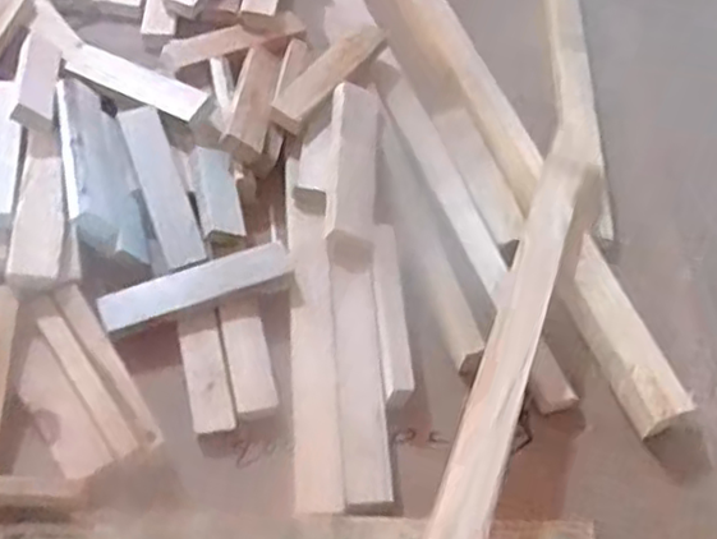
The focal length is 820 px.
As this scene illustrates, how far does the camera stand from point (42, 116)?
70.0 cm

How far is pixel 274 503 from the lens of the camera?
0.597 metres

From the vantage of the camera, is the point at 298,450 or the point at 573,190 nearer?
the point at 298,450

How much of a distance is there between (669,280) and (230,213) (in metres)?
0.398

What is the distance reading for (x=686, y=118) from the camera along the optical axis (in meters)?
0.882

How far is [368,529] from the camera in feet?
1.920

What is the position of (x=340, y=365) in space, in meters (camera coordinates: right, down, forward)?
(-0.015, 0.078, 0.660)

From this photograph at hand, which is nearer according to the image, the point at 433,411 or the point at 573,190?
the point at 433,411

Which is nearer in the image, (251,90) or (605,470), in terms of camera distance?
(605,470)

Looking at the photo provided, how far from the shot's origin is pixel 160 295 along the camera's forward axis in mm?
665

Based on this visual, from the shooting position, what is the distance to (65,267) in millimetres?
654

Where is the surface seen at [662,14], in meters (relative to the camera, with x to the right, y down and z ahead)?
(0.346, -0.290, 0.976)

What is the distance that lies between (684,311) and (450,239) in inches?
8.66

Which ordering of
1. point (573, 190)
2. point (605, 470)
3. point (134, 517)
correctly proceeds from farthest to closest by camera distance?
point (573, 190)
point (605, 470)
point (134, 517)

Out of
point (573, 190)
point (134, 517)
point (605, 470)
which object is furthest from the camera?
point (573, 190)

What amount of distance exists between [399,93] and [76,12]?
359 millimetres

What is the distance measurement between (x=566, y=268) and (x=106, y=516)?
42.1cm

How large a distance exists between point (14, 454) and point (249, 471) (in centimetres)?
17.6

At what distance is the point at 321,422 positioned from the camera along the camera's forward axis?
2.085 feet

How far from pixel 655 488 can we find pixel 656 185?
302 millimetres

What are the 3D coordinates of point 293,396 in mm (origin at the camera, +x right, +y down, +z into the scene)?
(-52, 101, 646)

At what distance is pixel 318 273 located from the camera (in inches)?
27.57

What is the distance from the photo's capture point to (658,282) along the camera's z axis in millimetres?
758
